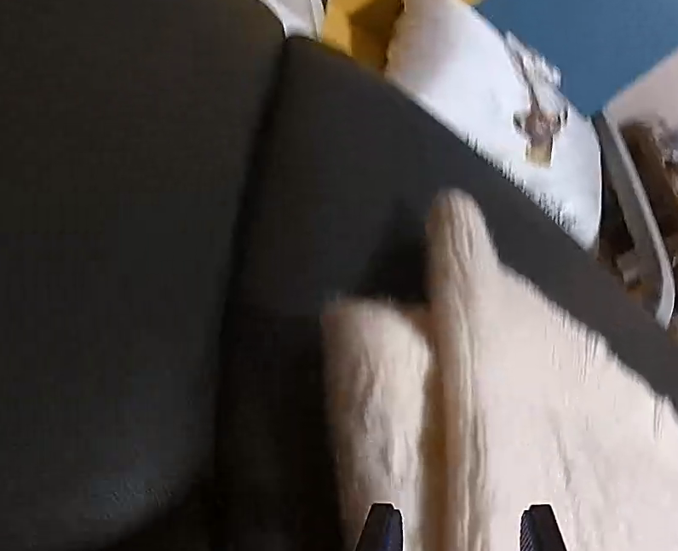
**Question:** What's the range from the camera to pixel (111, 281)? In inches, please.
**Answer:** roughly 6.0 in

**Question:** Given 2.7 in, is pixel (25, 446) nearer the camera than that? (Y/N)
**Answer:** N

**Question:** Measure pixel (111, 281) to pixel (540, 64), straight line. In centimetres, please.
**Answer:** roughly 81.8 cm

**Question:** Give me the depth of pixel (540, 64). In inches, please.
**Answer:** roughly 30.6 in

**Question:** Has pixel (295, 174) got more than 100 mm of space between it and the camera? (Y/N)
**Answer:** Y

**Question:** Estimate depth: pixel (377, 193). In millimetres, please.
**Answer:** roughly 263 mm

